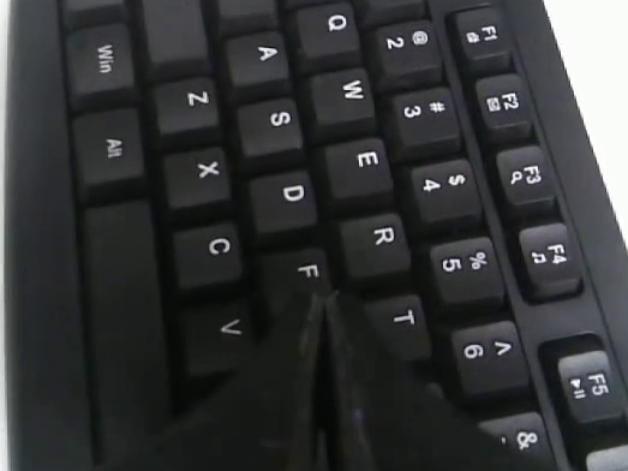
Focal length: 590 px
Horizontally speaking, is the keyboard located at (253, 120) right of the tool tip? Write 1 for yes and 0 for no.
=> 0
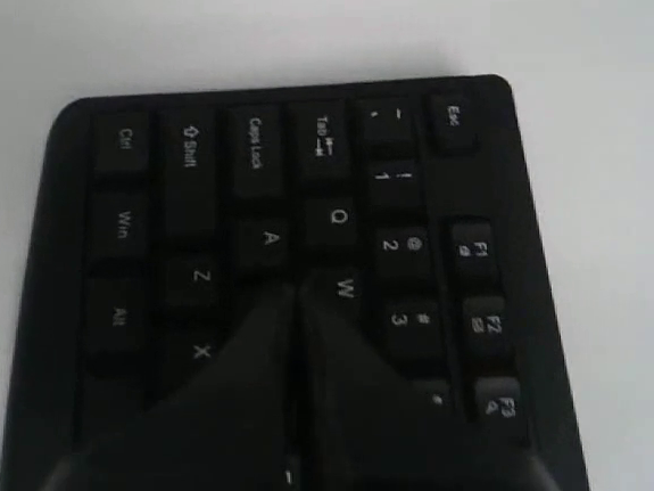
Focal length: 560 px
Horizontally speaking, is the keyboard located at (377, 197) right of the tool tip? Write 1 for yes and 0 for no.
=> 1
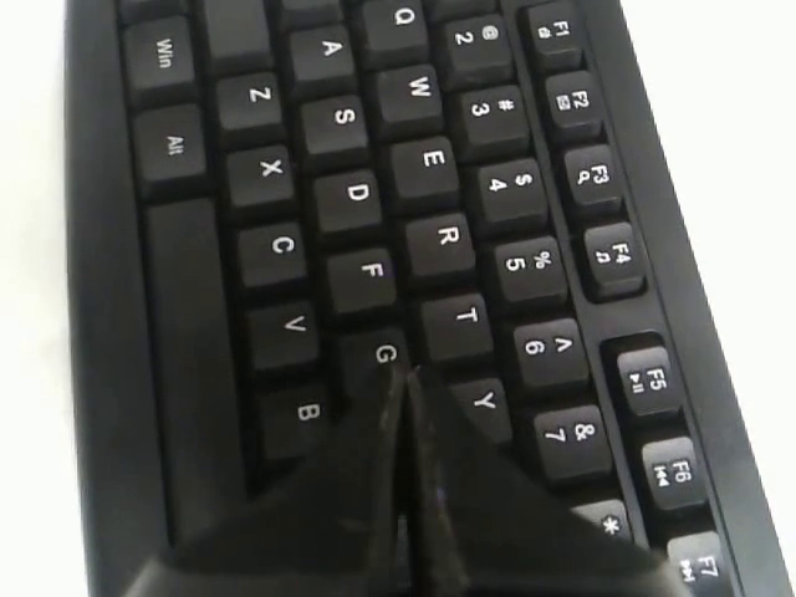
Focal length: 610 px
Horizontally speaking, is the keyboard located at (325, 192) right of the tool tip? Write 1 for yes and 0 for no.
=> 0
